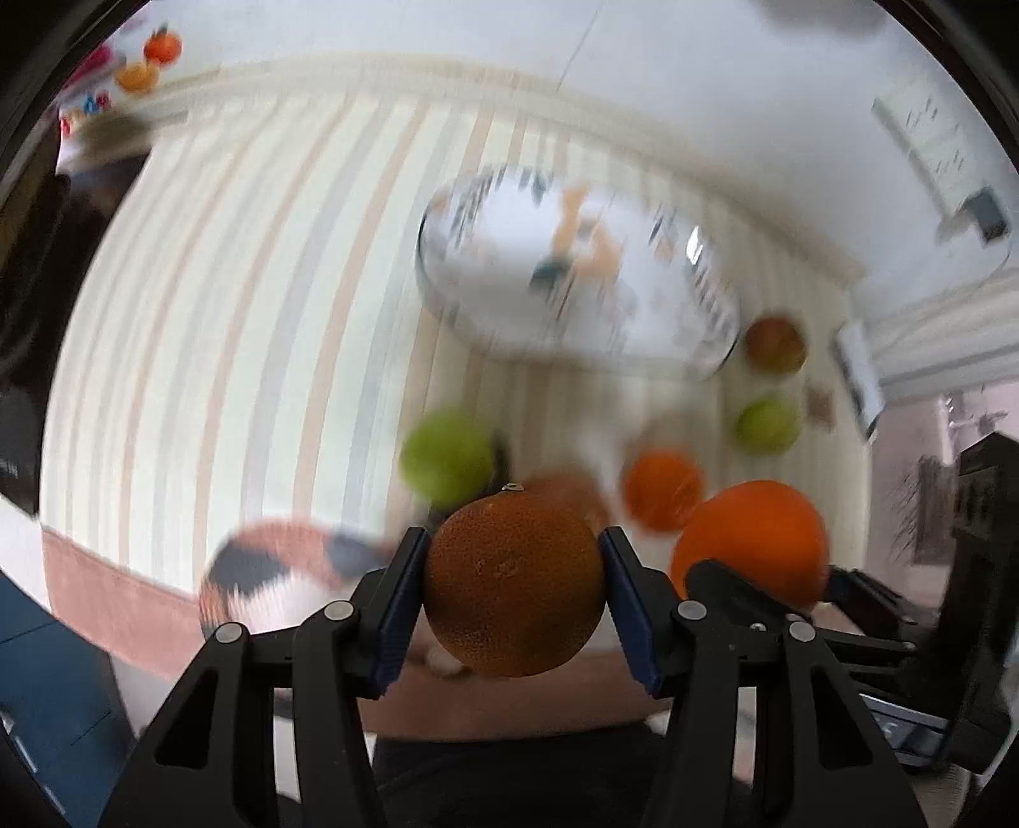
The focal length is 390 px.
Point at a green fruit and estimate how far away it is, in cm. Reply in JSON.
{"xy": [447, 463], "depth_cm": 22.0}
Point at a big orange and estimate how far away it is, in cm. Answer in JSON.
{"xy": [758, 527], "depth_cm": 14.4}
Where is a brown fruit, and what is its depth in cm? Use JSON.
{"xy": [514, 579], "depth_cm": 8.7}
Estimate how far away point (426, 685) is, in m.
0.23
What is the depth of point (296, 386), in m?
0.23
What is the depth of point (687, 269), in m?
0.32
